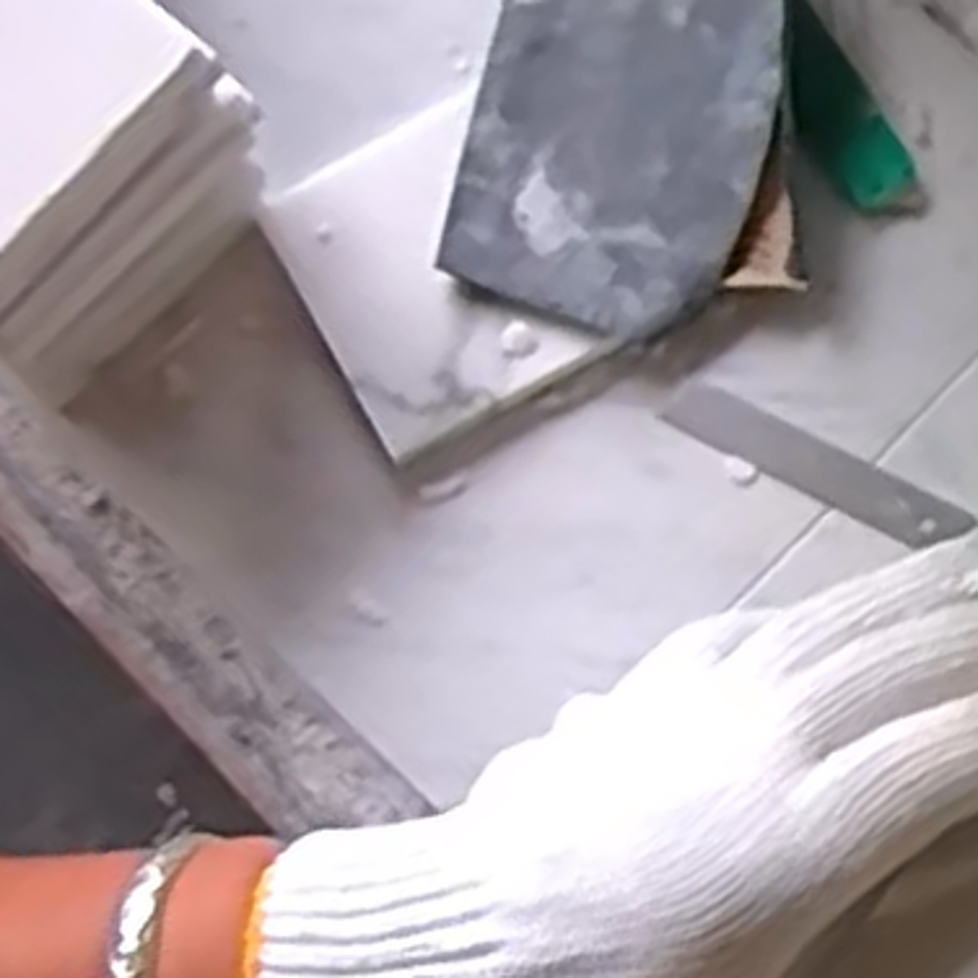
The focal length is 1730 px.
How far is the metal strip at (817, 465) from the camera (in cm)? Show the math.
Opposite edges: (669, 395), (955, 539)
Actual span ≈ 10.5 cm
Span in pixels = √((955 - 669)² + (539 - 395)²) = 320 px
Depth = focal length · actual span / span in pixels = 1730 · 10.5 / 320 = 56.8 cm
